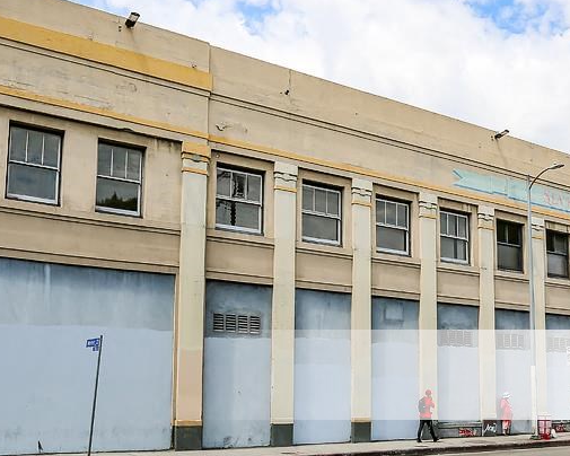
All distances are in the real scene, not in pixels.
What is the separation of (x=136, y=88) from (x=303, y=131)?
18.3 feet

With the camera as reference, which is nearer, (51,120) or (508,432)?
(51,120)

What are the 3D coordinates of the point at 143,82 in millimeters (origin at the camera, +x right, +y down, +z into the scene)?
(-3557, -3666, 24238)

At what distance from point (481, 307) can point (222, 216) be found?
1098cm

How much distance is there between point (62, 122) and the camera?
23.0 metres

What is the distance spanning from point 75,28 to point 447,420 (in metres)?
16.9

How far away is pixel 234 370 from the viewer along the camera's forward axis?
1004 inches

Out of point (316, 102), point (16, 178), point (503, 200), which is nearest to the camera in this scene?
point (16, 178)

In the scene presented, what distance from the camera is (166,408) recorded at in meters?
24.0

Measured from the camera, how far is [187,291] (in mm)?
24324

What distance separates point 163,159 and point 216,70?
123 inches

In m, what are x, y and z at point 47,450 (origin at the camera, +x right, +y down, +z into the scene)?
(-5.33, 5.01, 22.08)

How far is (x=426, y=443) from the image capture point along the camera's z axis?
28352 mm

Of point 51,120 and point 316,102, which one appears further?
point 316,102

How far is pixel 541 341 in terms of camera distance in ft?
113

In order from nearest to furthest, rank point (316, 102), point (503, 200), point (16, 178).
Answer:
point (16, 178)
point (316, 102)
point (503, 200)

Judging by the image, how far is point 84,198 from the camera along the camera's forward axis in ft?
75.9

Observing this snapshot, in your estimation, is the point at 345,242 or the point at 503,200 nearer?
the point at 345,242

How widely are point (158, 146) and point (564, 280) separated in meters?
18.8

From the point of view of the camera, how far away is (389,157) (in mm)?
29972

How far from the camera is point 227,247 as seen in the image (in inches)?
1004

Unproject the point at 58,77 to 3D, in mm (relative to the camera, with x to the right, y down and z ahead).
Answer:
(-5370, -3577, 22821)

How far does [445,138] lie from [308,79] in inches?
249
